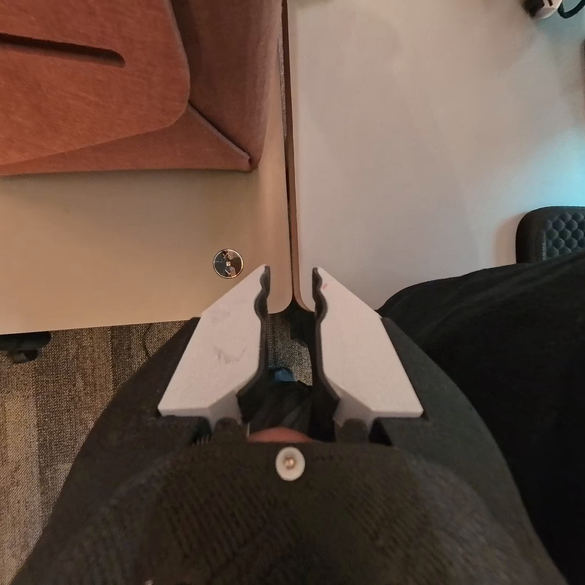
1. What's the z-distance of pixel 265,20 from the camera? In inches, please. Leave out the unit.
5.0
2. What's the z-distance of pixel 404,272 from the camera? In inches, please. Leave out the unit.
11.8
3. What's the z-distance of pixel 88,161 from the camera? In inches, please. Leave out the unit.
8.6
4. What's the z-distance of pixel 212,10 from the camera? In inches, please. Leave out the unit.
4.5
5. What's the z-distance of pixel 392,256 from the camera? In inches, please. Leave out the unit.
11.6
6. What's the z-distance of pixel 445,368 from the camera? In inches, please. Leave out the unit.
7.5
